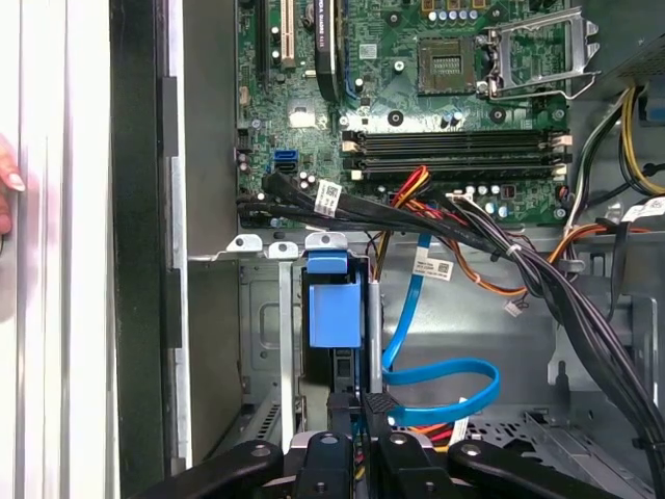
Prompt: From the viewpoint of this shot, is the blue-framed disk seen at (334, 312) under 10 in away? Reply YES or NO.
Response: YES.

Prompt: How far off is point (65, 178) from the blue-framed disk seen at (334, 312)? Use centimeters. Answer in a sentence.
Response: Measured point to point, the blue-framed disk seen at (334, 312) and point (65, 178) are 29.9 cm apart.

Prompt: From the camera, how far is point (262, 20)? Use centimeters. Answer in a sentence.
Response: The distance from the camera to point (262, 20) is 30.3 cm.

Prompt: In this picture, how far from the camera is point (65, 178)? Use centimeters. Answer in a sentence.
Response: From where the picture was taken, point (65, 178) is about 34.6 cm away.

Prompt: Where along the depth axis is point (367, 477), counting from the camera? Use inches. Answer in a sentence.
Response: In camera coordinates, point (367, 477) has a depth of 4.9 in.

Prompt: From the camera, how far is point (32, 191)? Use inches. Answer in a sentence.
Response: Point (32, 191) appears at a camera distance of 13.7 in.

